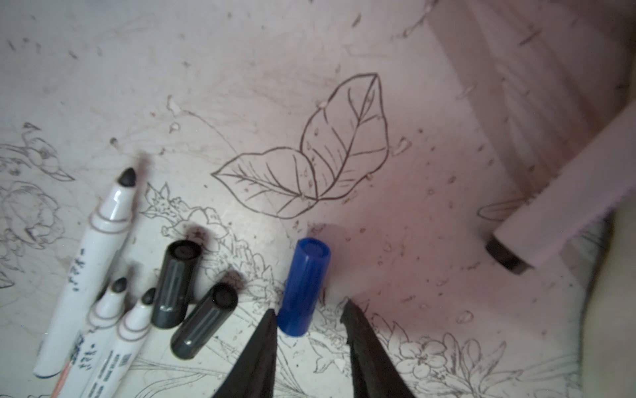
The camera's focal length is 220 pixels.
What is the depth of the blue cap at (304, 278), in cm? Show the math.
True size: about 3.8 cm
Endpoints: (288, 335), (317, 239)
Size in the image = sqrt((317 - 288)^2 + (335 - 239)^2) = 100 px
Distance from the camera = focal length * true size / size in the image = 220 * 3.8 / 100 = 8.4 cm
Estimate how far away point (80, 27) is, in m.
0.075
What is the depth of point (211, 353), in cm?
11.3
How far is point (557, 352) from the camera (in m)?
0.090
